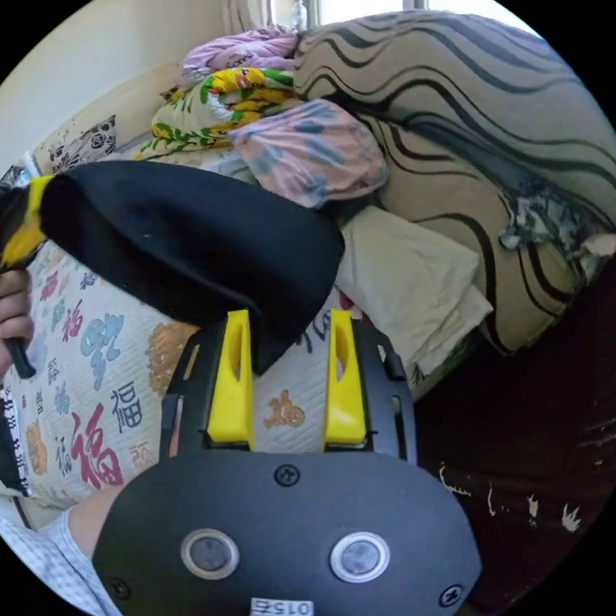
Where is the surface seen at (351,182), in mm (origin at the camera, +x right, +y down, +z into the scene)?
(147, -400, 590)

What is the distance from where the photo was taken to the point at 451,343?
0.487 m

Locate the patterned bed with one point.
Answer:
(94,413)

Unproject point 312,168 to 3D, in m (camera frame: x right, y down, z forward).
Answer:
(0.022, -0.440, 0.572)

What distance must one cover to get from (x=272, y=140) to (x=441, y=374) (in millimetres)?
929

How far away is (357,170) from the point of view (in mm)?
580

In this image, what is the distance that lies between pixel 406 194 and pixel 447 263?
0.271m

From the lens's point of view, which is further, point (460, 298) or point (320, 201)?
point (320, 201)

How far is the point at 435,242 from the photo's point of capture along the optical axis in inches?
20.57

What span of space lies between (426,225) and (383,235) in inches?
5.67

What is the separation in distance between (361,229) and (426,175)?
0.919 ft

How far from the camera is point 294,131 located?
52.1cm

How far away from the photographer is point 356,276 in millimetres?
597

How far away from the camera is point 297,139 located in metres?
0.528

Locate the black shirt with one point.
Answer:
[185,244]

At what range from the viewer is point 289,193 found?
58.9cm

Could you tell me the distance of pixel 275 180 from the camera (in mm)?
570
